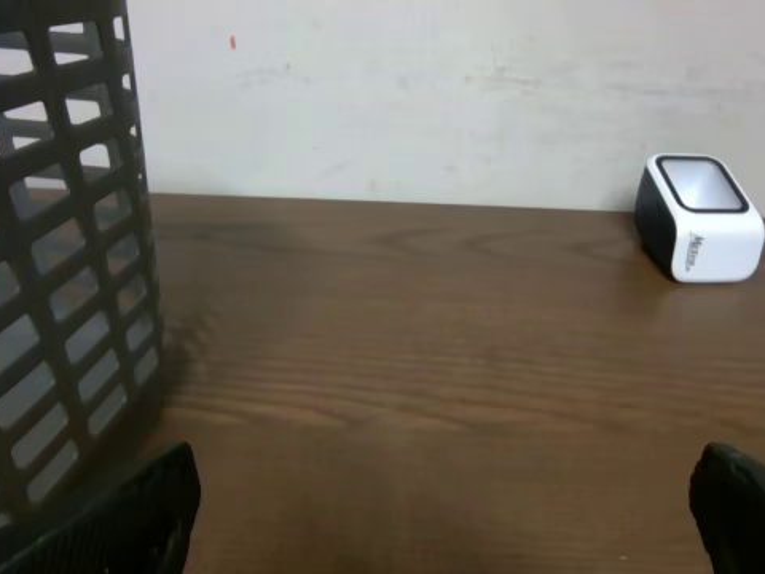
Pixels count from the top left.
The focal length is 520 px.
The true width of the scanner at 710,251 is 11.4 cm.
